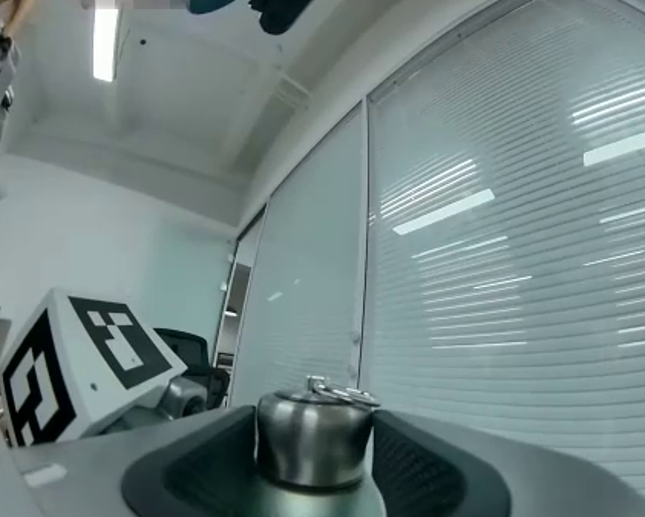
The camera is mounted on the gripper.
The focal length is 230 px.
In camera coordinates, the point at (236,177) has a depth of 2936 mm.
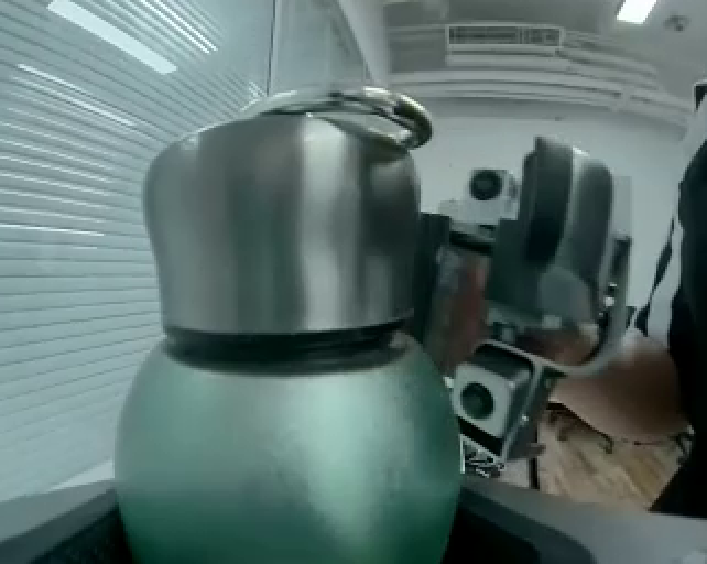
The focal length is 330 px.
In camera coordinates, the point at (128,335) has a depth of 473 mm.
